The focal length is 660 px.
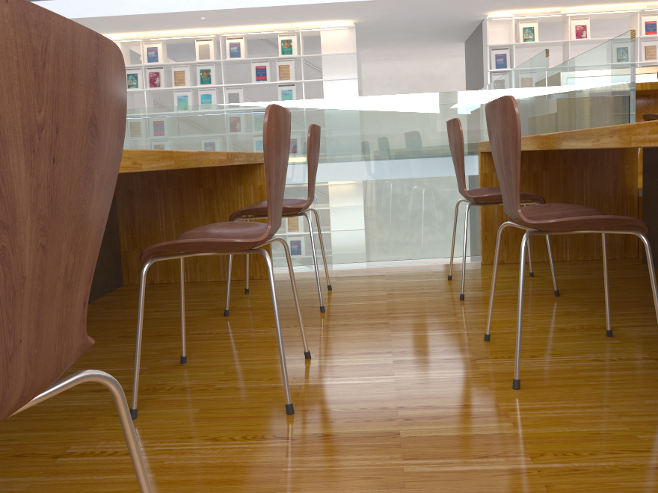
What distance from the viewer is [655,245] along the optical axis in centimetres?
293

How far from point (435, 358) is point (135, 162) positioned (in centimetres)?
96

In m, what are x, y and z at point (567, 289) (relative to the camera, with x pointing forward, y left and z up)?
(2.61, -0.95, -0.17)

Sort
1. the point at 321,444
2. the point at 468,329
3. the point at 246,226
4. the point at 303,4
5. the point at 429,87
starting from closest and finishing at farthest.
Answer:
the point at 321,444 → the point at 246,226 → the point at 468,329 → the point at 303,4 → the point at 429,87

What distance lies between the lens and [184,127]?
10.6 ft

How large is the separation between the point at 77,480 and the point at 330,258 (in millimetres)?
2165

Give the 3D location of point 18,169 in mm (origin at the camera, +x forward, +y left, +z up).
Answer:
(480, 222, 55)

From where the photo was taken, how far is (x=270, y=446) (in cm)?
134

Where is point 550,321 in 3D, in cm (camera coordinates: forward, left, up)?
(215, -72, -25)

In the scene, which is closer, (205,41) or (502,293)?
(502,293)

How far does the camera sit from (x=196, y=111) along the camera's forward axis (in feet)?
26.3

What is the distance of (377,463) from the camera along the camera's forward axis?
4.05 ft

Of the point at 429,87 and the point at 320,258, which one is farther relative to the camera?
the point at 429,87

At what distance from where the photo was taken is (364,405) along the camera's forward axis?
1.52 m

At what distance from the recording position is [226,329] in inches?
90.2

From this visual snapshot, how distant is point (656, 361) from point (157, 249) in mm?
1285

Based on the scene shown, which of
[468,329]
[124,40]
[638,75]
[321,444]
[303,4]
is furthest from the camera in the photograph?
[124,40]

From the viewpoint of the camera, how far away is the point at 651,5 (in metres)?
8.57

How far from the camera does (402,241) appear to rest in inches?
131

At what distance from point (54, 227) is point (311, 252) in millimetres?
2775

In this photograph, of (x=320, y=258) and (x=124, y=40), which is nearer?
(x=320, y=258)

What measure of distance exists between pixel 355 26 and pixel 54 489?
8656mm

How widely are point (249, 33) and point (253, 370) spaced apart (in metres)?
7.76
